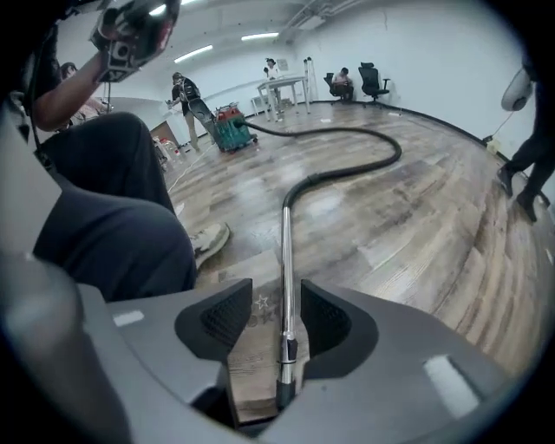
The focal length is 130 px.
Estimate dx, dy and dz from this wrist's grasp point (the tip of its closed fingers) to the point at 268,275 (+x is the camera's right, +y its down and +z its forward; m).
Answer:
(-0.015, 0.106, 0.234)

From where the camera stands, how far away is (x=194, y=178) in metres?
1.064

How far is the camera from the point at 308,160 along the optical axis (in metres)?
0.740

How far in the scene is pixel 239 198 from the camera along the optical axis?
63.3 centimetres

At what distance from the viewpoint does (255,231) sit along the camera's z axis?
462 millimetres

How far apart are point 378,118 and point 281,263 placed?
92.28 inches

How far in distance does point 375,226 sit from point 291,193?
1.066ft

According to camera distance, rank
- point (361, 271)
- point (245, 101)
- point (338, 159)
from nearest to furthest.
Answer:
point (361, 271) → point (338, 159) → point (245, 101)

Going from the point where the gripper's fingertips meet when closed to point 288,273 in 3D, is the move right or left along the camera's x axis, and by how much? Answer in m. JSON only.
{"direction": "right", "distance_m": 0.036}

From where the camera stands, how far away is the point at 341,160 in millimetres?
664

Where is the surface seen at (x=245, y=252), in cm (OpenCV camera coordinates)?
(-9.8, 11.4, 40.7)

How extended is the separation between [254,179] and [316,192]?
1.224 feet

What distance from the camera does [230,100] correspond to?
400.5 centimetres

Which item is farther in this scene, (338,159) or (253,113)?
(253,113)

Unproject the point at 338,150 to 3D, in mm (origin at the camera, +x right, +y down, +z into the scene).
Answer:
(407, -437, 765)

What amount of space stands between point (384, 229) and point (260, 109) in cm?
631.3

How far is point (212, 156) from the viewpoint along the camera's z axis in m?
1.416

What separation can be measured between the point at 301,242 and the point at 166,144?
248.3cm

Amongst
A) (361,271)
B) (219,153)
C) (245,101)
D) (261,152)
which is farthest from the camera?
(245,101)

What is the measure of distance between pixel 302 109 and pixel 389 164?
346.4cm

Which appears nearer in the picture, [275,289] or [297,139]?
[275,289]

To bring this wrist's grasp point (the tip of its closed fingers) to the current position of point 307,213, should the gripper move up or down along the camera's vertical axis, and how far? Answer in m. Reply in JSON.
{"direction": "up", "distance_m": 0.065}

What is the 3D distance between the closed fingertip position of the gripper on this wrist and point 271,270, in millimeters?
259

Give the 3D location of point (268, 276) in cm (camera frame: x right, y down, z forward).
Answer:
(-2.2, 16.0, 33.8)

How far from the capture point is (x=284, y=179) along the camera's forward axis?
64.6 centimetres

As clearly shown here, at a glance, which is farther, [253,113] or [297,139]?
[253,113]

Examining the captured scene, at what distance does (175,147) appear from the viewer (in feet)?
5.664
